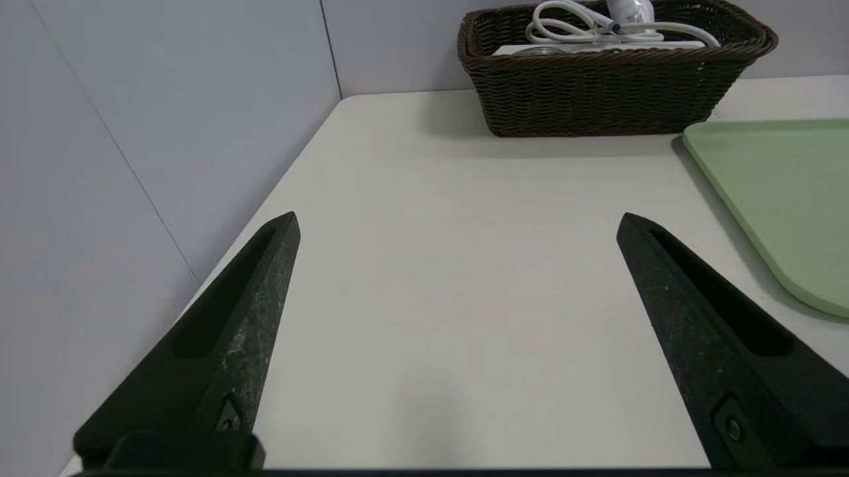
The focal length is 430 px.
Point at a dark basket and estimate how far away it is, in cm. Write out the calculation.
Location: (613, 93)
Endpoints: (467, 73), (751, 63)
Apparent size = √((751 - 467)² + (73 - 63)²) = 284 px
True size ≈ 25.8 cm
Depth = focal length · true size / apparent size = 430 · 25.8 / 284 = 39.1 cm
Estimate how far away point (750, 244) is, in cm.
32.5
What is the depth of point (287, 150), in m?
0.51
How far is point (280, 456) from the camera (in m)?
0.23
